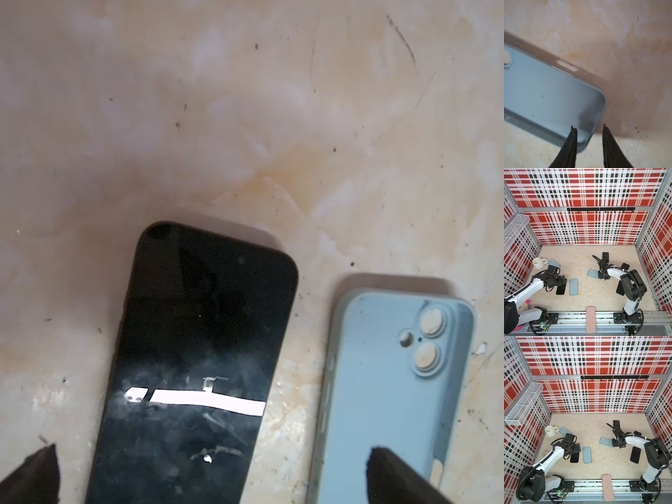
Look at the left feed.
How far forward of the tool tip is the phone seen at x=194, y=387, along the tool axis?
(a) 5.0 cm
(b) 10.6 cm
(a) 5.0 cm
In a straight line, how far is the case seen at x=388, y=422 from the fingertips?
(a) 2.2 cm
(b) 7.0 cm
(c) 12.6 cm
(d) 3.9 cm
(c) 12.6 cm
